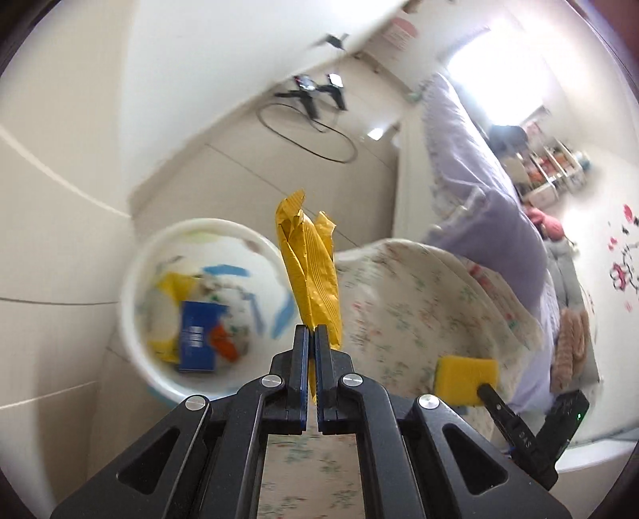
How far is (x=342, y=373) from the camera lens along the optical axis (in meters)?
0.09

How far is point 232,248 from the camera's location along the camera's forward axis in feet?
0.94

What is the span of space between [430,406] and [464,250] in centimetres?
36.2

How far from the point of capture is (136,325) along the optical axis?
0.19 metres

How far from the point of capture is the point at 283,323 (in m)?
0.28

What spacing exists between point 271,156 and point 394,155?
2.735 feet

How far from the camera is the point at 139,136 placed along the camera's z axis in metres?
0.30

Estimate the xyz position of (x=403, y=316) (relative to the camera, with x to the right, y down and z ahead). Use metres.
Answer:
(0.131, 0.068, 0.334)

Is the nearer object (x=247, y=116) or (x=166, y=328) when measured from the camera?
(x=166, y=328)

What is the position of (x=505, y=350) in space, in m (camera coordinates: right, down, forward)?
(0.390, 0.165, 0.364)

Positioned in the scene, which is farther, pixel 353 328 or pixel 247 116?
pixel 247 116

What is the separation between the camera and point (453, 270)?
34.4cm

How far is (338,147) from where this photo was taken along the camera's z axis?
0.96 m

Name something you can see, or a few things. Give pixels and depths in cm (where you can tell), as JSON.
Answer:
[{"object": "purple blanket", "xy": [479, 192], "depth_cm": 32.9}, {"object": "looped cable", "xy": [316, 120]}, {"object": "white trash bin", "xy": [132, 319], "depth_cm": 17.5}, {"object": "crumpled yellow wrapper", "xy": [314, 272], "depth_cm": 13.2}]

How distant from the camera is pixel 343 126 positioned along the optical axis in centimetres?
105.8

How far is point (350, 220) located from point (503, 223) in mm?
582

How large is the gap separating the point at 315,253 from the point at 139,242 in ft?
1.69

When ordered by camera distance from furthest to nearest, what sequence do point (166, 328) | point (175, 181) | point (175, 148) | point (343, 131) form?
point (343, 131) > point (175, 181) > point (175, 148) > point (166, 328)
